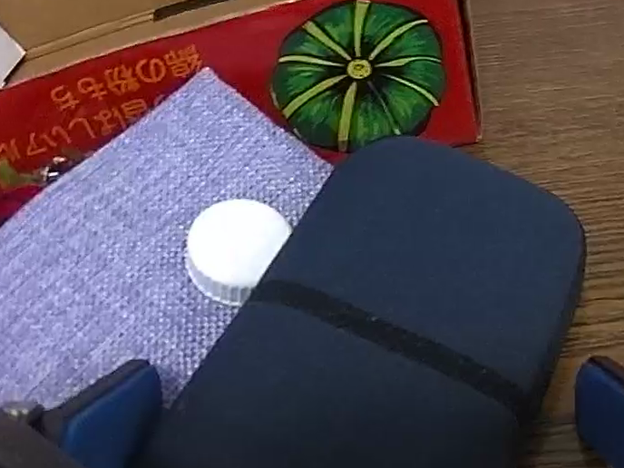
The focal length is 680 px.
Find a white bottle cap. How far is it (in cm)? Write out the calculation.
Pixel: (235, 240)
Opposite edges: (200, 290), (258, 202)
Size in the image = √((258 − 200)² + (290 − 202)²) = 105 px
Actual size ≈ 2.9 cm
Distance from the camera = focal length × actual size / size in the image = 680 × 2.9 / 105 = 18.8 cm
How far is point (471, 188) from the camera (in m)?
0.173
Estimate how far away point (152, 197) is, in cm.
18.6
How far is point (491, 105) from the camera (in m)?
0.260
